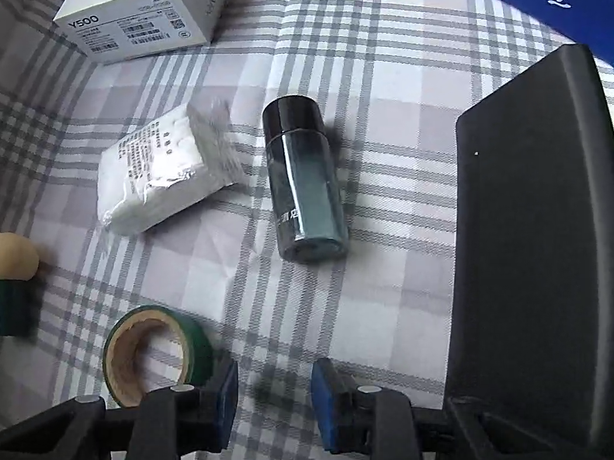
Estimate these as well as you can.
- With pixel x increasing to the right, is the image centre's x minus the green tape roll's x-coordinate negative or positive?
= positive
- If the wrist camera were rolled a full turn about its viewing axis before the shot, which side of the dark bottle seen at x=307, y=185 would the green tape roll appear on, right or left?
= left
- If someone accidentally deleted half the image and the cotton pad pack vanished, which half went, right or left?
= left
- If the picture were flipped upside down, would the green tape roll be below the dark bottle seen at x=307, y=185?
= no
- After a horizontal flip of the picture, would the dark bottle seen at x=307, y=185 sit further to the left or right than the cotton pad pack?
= left
